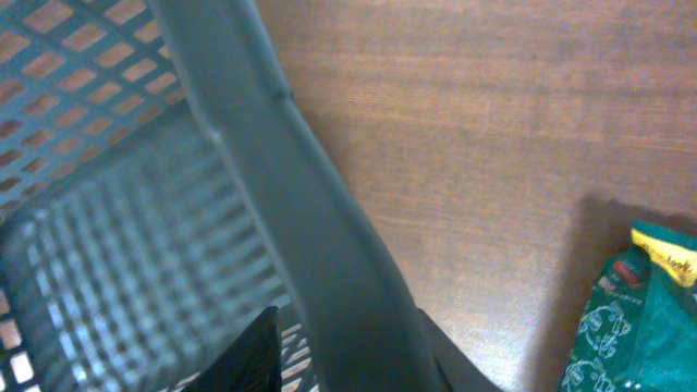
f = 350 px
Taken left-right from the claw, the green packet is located 8 in to the right.
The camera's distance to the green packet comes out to 9 in.
